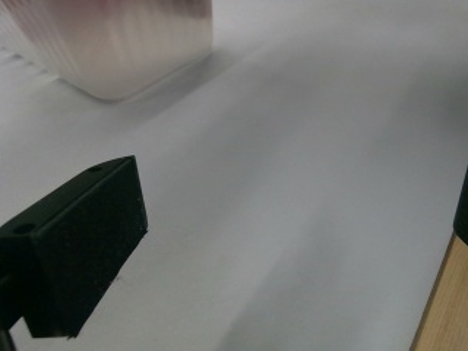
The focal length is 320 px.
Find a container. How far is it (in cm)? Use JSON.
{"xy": [110, 44], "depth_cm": 22.3}
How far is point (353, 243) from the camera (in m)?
0.18
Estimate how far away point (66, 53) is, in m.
0.23
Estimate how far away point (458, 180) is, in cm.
21.0
